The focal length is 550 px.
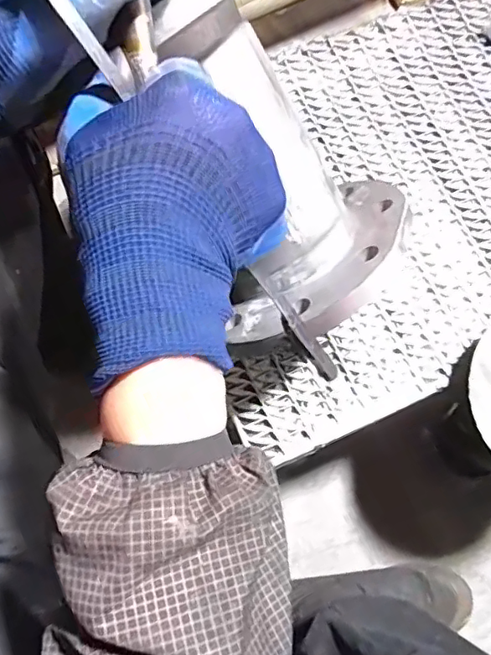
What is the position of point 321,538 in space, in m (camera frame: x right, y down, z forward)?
(0.094, 0.259, 0.682)

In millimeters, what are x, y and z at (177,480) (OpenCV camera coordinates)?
(-26, 59, 215)

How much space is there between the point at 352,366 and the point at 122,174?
0.349 meters

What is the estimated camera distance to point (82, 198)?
22.2 centimetres

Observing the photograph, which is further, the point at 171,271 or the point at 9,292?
the point at 9,292

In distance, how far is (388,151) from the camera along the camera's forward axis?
1.850 ft

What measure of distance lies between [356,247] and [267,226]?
0.164 m

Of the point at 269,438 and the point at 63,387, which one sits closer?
the point at 63,387

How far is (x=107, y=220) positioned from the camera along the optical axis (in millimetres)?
216

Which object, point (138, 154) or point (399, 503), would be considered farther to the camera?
point (399, 503)

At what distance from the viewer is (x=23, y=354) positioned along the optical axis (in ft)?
1.337

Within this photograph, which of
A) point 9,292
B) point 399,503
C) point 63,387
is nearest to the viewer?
point 9,292

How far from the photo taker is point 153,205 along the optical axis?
0.707 feet

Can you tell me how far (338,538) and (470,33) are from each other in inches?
23.65

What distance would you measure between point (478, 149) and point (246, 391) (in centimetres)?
34.7

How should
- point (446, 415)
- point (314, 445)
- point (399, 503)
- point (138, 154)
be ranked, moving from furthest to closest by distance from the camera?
1. point (399, 503)
2. point (446, 415)
3. point (314, 445)
4. point (138, 154)

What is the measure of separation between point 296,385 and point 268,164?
1.001 ft

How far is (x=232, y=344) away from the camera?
397mm

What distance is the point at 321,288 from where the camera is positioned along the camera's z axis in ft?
1.269

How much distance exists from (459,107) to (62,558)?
56.7cm

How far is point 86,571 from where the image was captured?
0.670 feet

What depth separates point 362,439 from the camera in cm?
66.6

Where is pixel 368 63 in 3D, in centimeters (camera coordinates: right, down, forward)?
(13.3, -28.5, 58.1)
